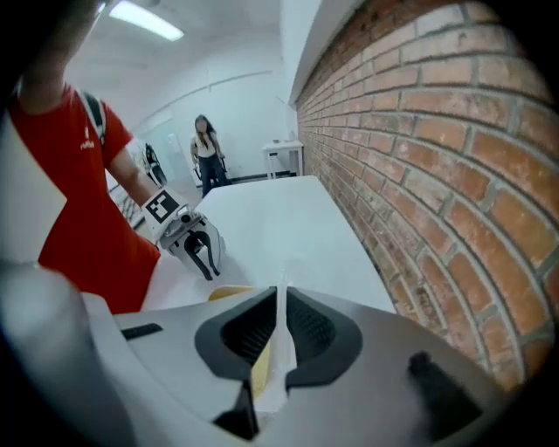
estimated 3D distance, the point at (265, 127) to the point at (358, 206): 259 cm
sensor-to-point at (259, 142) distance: 240 cm
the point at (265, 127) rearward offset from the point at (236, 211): 174 cm
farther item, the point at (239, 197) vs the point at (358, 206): the point at (239, 197)
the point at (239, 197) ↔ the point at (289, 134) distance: 230 cm
